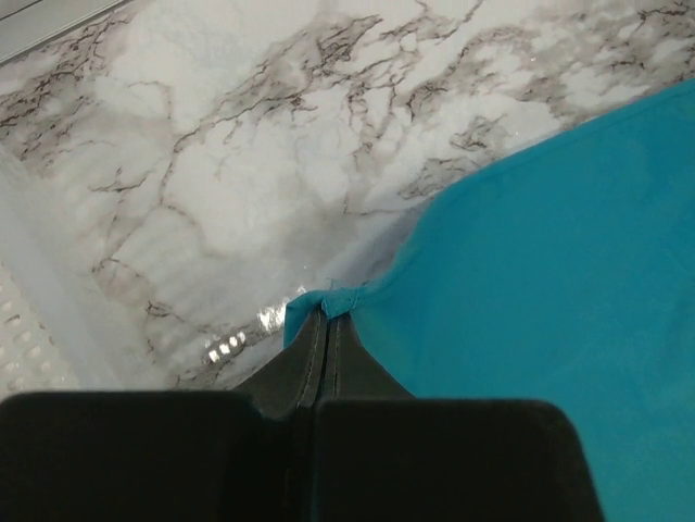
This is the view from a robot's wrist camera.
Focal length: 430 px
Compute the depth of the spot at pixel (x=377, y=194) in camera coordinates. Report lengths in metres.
approximately 0.237 metres
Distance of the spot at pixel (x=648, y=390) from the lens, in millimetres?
approximately 238 millimetres
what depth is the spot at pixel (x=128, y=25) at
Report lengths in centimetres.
approximately 23.2 centimetres
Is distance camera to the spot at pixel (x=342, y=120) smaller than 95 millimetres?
no
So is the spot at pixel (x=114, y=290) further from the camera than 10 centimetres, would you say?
yes
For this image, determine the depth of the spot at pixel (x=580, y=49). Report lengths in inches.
approximately 9.5 inches
